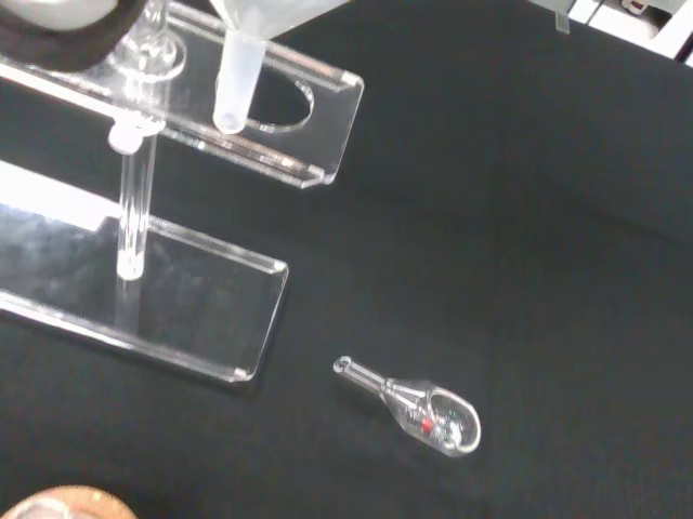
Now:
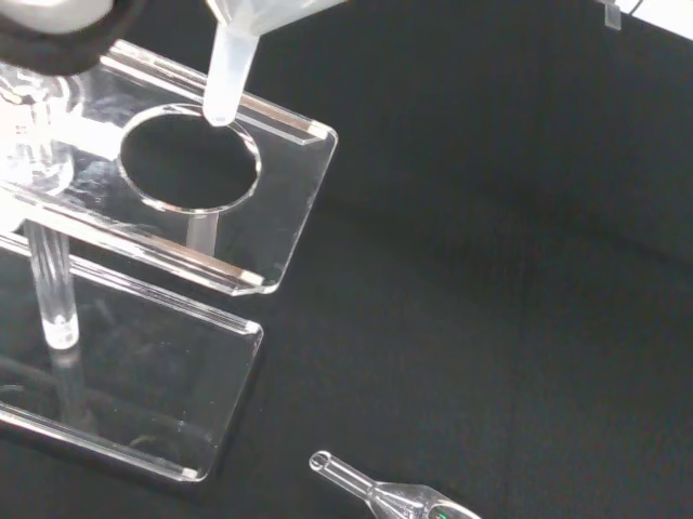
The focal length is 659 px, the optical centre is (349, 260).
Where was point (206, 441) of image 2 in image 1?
[250, 351]
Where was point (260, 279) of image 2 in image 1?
[323, 171]
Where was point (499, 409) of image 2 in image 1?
[482, 330]
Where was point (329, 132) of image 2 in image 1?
[358, 81]
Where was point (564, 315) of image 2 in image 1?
[531, 259]
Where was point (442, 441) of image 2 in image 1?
[437, 353]
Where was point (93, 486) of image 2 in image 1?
[164, 382]
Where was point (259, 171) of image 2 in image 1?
[310, 106]
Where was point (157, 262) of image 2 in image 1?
[248, 163]
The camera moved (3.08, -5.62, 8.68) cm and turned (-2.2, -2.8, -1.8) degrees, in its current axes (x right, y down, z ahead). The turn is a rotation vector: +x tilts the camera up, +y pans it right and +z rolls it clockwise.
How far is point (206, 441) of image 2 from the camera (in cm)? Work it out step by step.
In image 1: (250, 351)
Lens distortion: small
Without the rotation = (250, 351) rotated by (2.2, 2.8, 1.8) degrees = (281, 322)
Disparity in y = 322 − 441 = -119 px
Pixels from centre = 322 − 260 = 62 px
Depth = (focal length × move down − pixels from centre × move ahead) ÷ disparity = (659 × (-5.62) − 62 × 8.68) ÷ (-119) = (-3703.58 − 538.16) ÷ (-119) = -4241.74 ÷ (-119) = 35.6 cm
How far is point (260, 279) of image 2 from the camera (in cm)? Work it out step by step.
In image 1: (323, 171)
Lens distortion: small
Without the rotation = (323, 171) rotated by (2.2, 2.8, 1.8) degrees = (358, 145)
Disparity in y = 145 − 279 = -134 px
Pixels from centre = 145 − 260 = -115 px
Depth = (focal length × move down − pixels from centre × move ahead) ÷ disparity = (659 × (-5.62) − (-115) × 8.68) ÷ (-134) = (-3703.58 − (-998.2)) ÷ (-134) = -2705.38 ÷ (-134) = 20.2 cm
